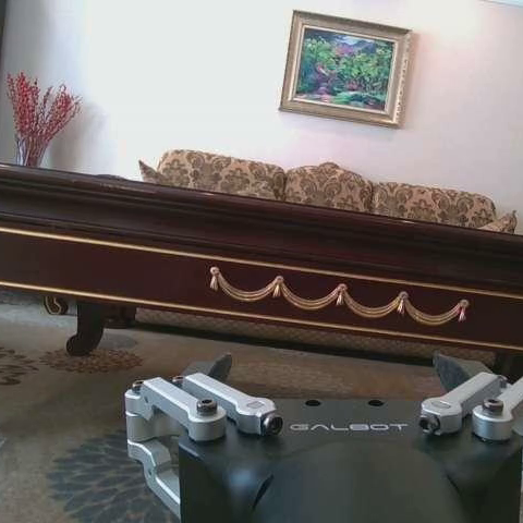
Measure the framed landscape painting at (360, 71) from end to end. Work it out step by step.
True size ≈ 78.4 cm
Endpoints: (287, 60), (406, 78)
Size in the image = √((406 - 287)² + (78 - 60)²) = 120 px
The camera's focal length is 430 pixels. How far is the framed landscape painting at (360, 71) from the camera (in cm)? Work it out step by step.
Distance = focal length × true size / size in the image = 430 × 78.4 / 120 = 280.9 cm
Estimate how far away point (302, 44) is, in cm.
276.1
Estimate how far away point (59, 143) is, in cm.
272.6
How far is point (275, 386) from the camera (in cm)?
135.9
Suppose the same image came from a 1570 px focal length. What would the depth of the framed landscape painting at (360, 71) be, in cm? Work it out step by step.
Distance = focal length × true size / size in the image = 1570 × 78.4 / 120 = 1025.7 cm
